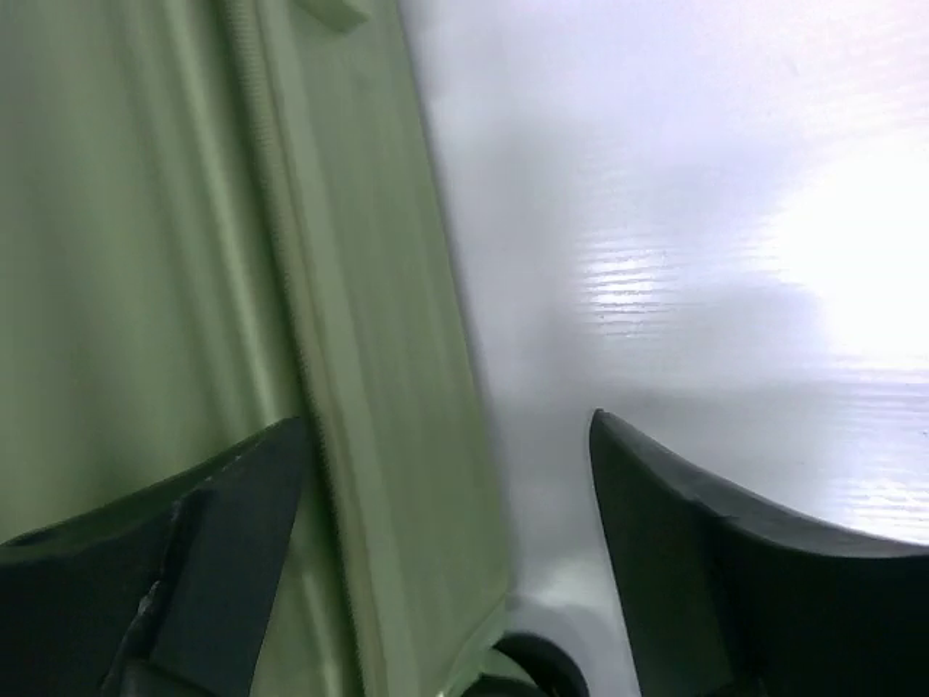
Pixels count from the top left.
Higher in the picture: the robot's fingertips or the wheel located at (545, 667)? the robot's fingertips
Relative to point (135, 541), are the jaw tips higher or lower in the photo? higher
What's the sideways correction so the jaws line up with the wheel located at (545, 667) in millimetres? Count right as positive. +40
